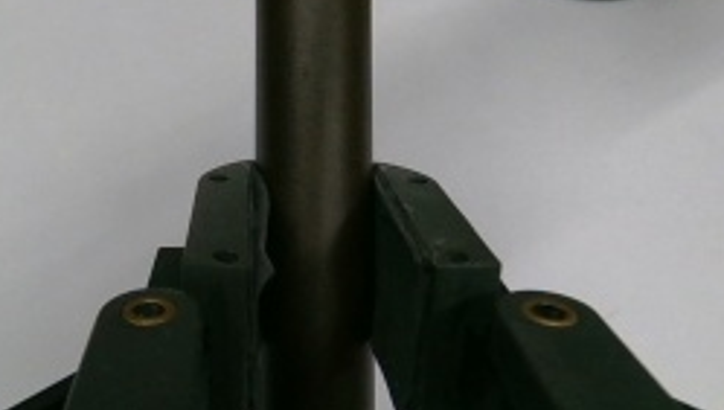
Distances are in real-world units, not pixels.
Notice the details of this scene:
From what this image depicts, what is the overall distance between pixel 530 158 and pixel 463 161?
0.077ft

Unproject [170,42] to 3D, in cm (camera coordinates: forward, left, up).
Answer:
(21.6, 6.8, 5.7)

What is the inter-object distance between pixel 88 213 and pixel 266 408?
123 millimetres

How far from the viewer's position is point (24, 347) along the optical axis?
16.6 cm

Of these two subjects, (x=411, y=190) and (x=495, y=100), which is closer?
(x=411, y=190)

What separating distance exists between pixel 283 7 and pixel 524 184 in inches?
5.80

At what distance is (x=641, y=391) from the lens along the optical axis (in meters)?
0.060

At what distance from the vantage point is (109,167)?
19.3 centimetres

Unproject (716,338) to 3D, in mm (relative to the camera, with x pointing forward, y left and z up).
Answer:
(209, -107, -41)

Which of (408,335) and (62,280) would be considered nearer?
(408,335)

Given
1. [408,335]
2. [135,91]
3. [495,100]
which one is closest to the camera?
[408,335]

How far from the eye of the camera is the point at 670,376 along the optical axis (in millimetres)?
201

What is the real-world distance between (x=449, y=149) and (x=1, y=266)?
5.79 inches

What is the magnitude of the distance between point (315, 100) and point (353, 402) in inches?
1.65

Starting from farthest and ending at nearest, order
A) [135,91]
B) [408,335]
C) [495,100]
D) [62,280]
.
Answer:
[495,100] → [135,91] → [62,280] → [408,335]

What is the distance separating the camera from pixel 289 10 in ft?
0.287

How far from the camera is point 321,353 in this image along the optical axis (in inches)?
3.34

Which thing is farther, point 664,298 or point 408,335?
point 664,298

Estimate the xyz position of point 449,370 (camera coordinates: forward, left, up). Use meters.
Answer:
(0.076, -0.010, -0.019)

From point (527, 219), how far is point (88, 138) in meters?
0.145

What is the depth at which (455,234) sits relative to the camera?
7.8 centimetres

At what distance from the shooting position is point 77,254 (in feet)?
0.590

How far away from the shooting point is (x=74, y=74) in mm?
204
